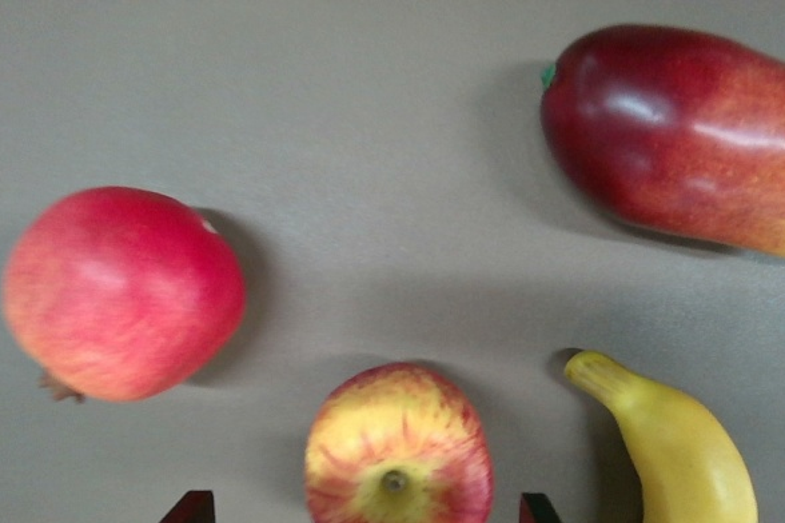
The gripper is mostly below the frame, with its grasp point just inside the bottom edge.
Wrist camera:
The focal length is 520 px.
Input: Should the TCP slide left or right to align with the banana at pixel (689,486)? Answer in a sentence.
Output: Compared with the jaws, the banana at pixel (689,486) is off to the right.
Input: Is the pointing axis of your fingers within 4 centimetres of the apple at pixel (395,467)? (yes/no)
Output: Yes.
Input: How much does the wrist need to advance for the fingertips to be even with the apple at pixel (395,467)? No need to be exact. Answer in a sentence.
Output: Projected onto the approach axis, the distance from the fingertips to the apple at pixel (395,467) comes to 1 centimetre.
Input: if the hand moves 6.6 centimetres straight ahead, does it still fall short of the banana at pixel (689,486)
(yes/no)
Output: No.
